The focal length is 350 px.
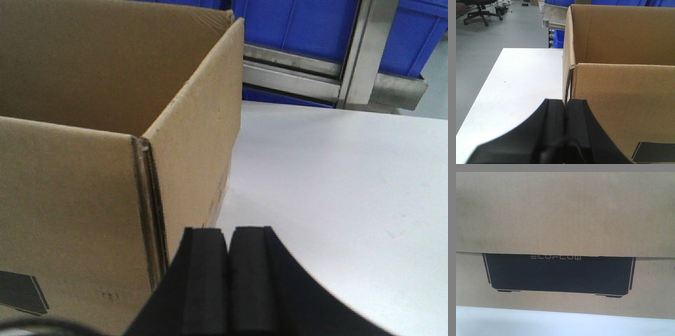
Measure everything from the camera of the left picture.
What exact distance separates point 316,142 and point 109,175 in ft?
1.734

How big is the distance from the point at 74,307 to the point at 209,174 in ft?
0.421

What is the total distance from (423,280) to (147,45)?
16.28 inches

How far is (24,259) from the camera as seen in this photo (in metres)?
0.205

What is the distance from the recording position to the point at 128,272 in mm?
187

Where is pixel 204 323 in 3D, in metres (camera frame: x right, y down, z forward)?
(-0.004, 0.032, 0.068)

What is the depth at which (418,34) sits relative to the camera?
72.2cm

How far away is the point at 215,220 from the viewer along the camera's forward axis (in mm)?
361

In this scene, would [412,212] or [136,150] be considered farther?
[412,212]

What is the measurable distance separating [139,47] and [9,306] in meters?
0.274

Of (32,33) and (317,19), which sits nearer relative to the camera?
(32,33)

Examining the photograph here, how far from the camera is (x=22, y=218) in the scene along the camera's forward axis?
0.179 metres

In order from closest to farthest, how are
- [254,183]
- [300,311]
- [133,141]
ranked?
[300,311]
[133,141]
[254,183]

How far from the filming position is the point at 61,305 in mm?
233

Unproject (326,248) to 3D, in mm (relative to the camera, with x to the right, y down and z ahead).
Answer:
(130, 116, 439)

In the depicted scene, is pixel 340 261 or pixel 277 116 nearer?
pixel 340 261

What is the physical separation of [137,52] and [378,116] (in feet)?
1.705

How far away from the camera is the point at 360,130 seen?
2.185 feet

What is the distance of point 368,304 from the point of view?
14.94 inches

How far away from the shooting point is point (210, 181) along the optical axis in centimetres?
27.8

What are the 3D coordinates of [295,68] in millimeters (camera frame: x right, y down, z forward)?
(164, -204, 800)

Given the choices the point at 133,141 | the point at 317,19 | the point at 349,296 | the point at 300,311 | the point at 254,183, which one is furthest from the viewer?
the point at 317,19

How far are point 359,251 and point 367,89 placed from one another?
0.467m
